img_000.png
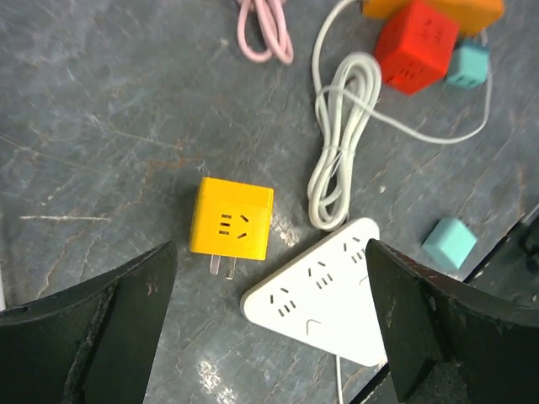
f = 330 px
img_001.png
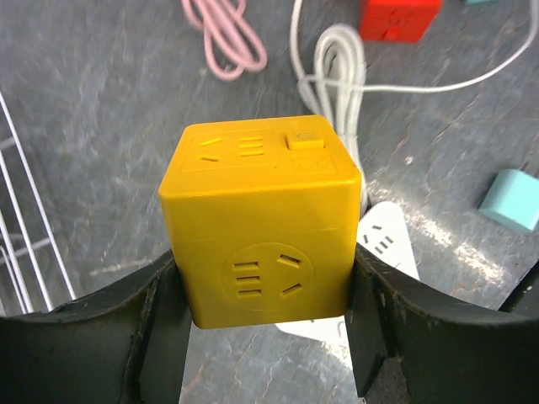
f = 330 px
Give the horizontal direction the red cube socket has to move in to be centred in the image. Left.
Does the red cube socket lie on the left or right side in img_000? Right.
